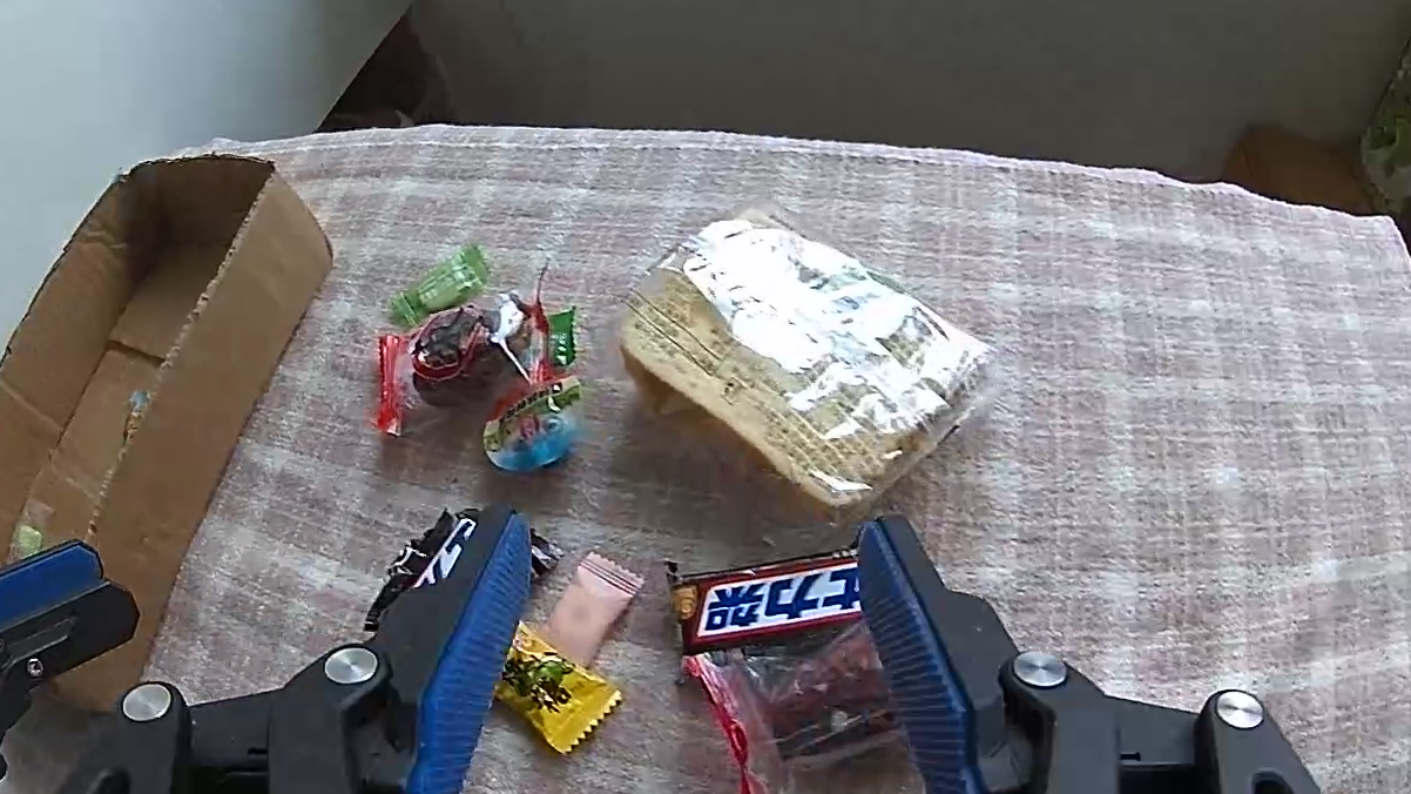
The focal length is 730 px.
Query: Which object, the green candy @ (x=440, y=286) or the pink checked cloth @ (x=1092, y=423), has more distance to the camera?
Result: the green candy
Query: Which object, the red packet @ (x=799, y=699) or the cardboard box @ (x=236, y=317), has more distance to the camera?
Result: the cardboard box
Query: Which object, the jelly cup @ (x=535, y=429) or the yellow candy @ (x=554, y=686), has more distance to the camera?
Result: the jelly cup
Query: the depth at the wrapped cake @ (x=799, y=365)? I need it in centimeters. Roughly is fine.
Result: around 22 cm
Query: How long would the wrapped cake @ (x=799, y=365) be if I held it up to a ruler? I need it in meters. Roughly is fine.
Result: around 0.11 m
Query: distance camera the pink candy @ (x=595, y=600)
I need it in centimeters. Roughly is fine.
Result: around 23 cm
